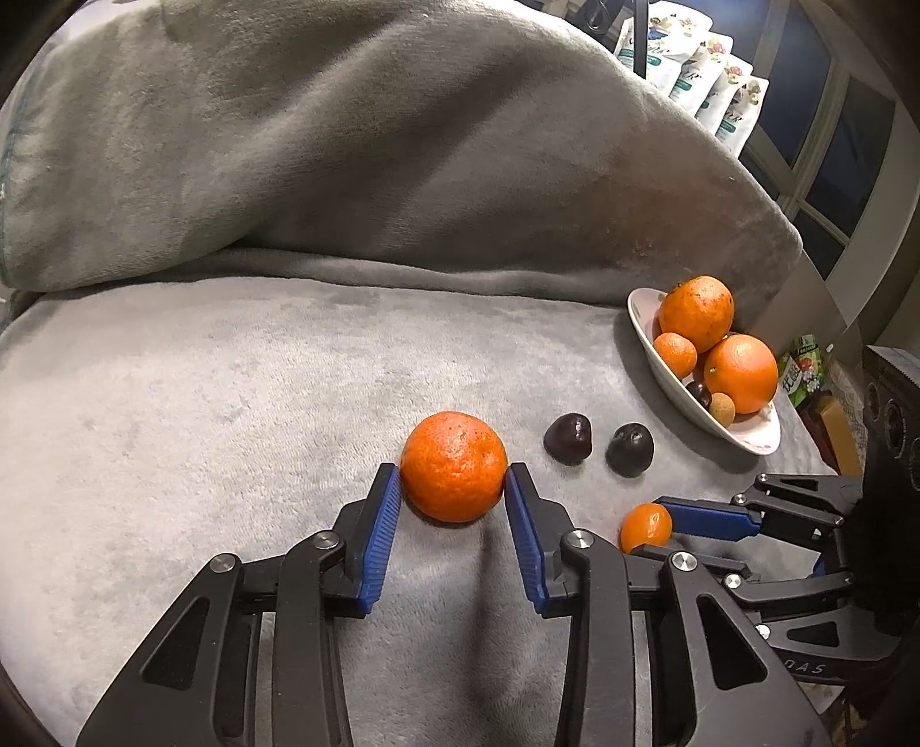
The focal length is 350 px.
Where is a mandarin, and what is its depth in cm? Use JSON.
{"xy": [697, 310], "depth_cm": 21.4}
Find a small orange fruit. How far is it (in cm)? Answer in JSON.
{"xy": [455, 460], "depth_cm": 11.2}
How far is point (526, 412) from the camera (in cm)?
17.5
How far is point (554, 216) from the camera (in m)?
0.214
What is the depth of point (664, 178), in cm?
19.9
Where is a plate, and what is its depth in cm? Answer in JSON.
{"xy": [755, 434], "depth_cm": 20.2}
